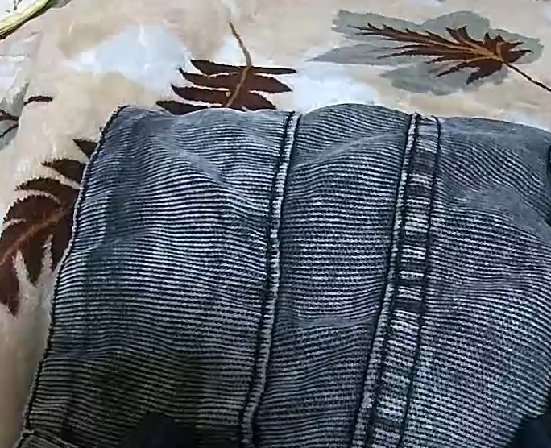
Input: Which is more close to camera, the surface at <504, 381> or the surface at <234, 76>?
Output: That would be the surface at <504, 381>.
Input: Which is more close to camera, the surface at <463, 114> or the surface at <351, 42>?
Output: That would be the surface at <463, 114>.
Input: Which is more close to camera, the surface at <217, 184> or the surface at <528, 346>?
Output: That would be the surface at <528, 346>.
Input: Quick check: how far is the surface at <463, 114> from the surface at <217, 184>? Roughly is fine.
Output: That's roughly 14 centimeters.
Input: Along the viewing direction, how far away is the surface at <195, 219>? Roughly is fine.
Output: Depth: 13 centimeters.
